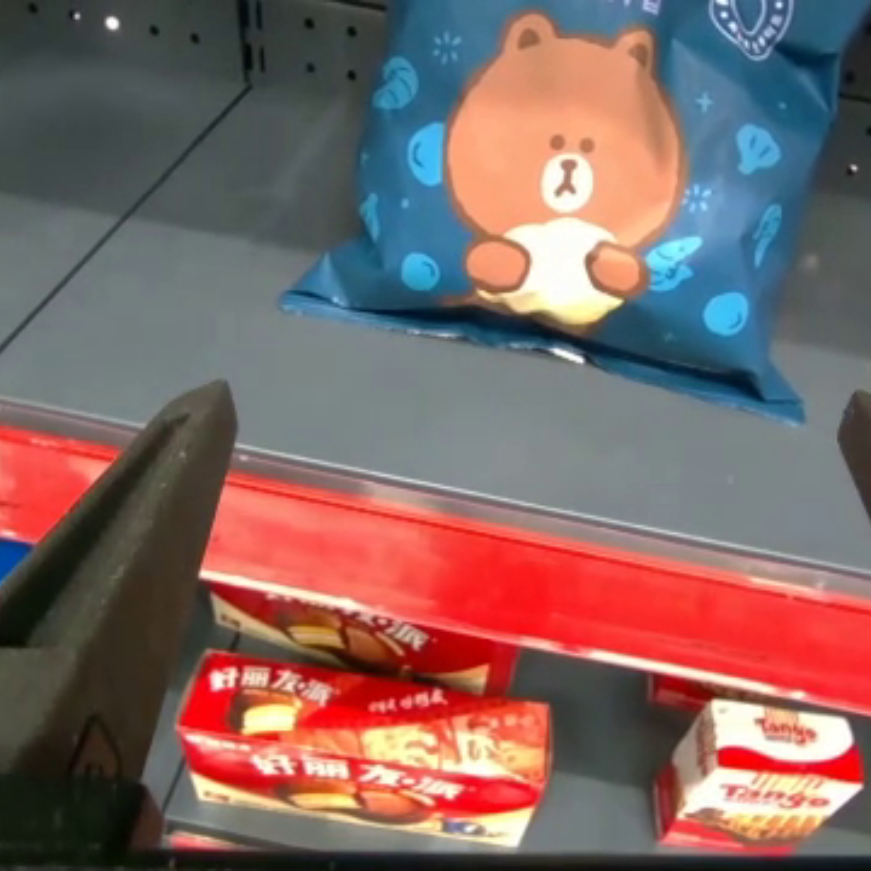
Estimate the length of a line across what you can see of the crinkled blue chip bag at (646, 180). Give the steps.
Physical size: about 17.0 cm
Edge pixels: (363, 136), (805, 206)
Size in the image = sqrt((805 - 363)^2 + (206 - 136)^2) = 448 px
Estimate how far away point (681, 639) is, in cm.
27.2
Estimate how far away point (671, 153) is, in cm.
27.4
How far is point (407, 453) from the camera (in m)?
0.274
